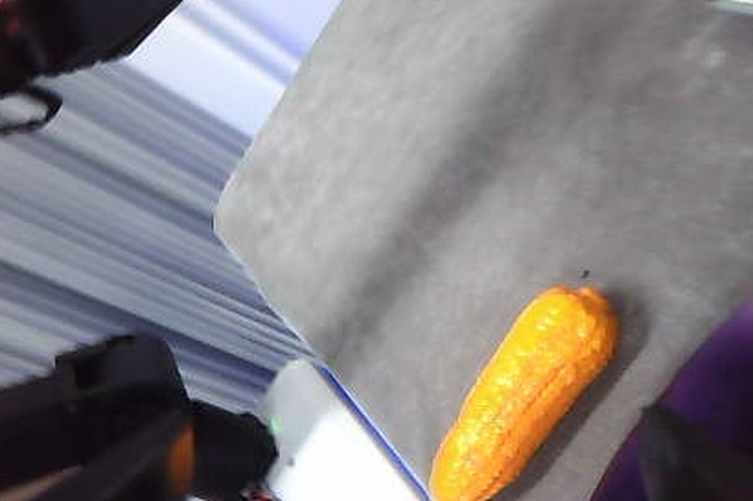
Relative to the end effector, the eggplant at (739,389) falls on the right.
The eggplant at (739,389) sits 13.1 in from the camera.
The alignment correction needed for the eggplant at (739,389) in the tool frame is 5.0 in right and 4.1 in down.
